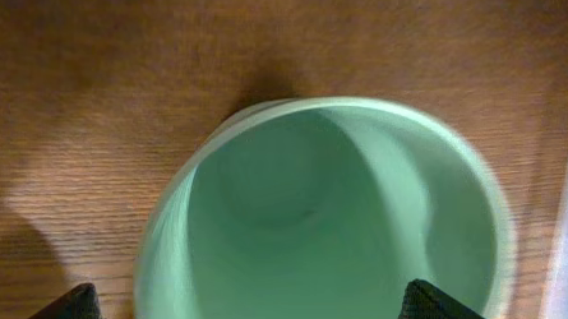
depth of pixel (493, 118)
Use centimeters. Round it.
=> 17 centimeters from the camera.
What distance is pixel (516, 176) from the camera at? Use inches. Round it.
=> It's roughly 7 inches from the lens.
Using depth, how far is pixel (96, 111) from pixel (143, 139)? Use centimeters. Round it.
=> It's about 2 centimeters.
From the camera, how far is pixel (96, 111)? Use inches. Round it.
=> Maybe 6 inches.
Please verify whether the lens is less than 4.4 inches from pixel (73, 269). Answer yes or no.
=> No.
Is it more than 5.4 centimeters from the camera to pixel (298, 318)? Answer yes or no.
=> Yes.
